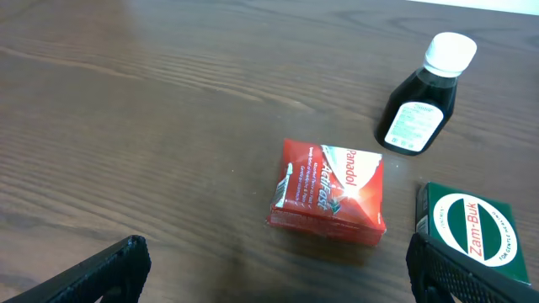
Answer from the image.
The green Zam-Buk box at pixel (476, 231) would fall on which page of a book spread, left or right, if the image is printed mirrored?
left
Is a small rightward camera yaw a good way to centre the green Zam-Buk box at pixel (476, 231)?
yes
